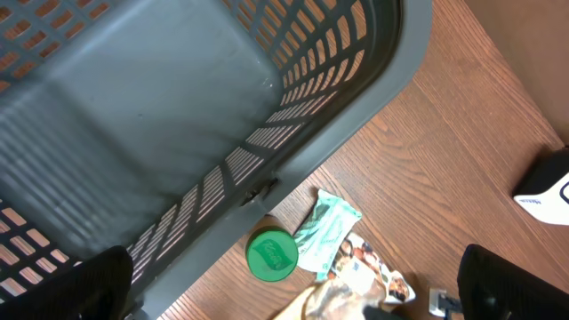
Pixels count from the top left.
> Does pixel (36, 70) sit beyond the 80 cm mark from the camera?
nope
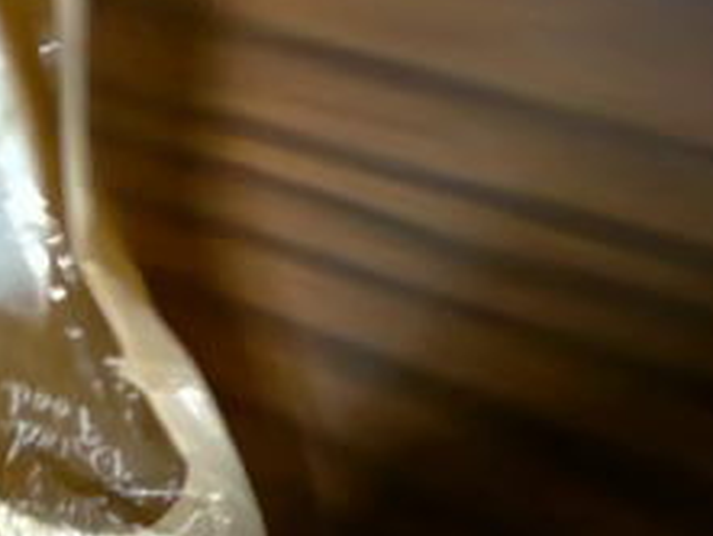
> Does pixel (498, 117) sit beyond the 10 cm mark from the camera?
nope
